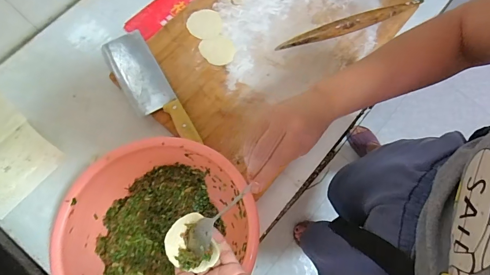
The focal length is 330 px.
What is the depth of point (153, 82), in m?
0.607
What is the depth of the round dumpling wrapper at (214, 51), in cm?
65.5
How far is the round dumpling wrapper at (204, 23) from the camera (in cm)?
67.0
